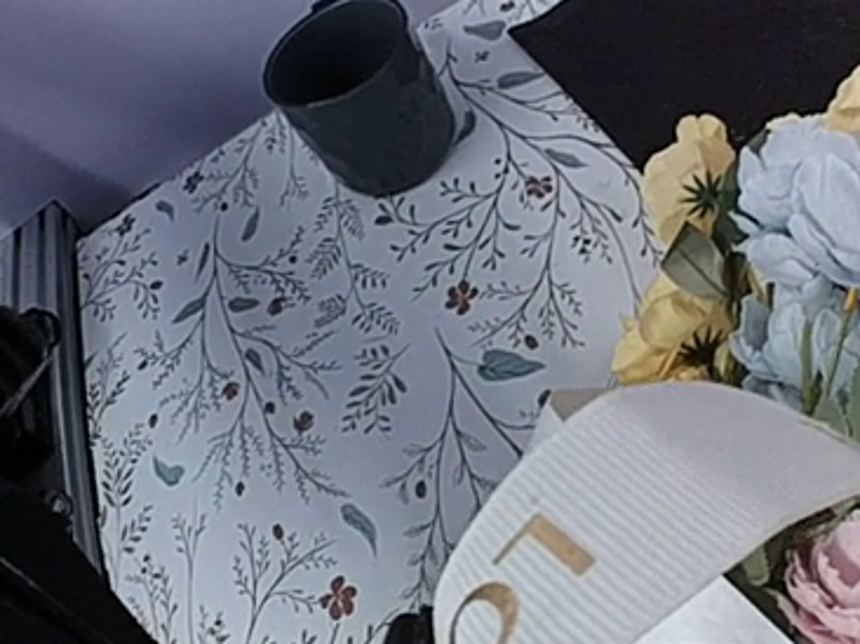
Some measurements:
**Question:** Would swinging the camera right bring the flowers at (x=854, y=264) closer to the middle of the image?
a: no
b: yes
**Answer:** b: yes

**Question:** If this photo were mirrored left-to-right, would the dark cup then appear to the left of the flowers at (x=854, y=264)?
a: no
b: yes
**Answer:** a: no

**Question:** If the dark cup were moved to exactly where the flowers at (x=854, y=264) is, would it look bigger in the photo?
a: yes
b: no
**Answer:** a: yes

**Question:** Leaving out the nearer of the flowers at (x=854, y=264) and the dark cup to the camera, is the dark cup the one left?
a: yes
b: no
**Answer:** a: yes

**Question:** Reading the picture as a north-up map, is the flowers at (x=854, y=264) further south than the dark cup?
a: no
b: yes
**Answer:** b: yes

